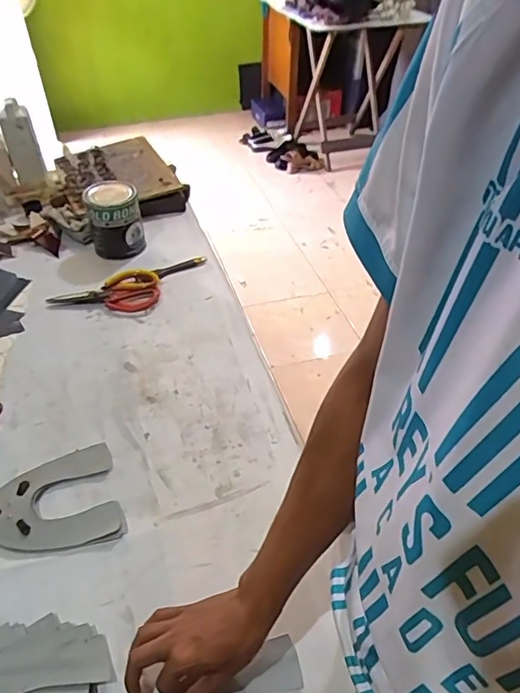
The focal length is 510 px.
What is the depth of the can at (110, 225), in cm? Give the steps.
Endpoints: (107, 181), (121, 260)
Real size ≈ 16.8 cm
Apparent size = √((121 - 107)² + (260 - 181)²) = 80 px
Depth = focal length · real size / apparent size = 510 · 16.8 / 80 = 107.1 cm
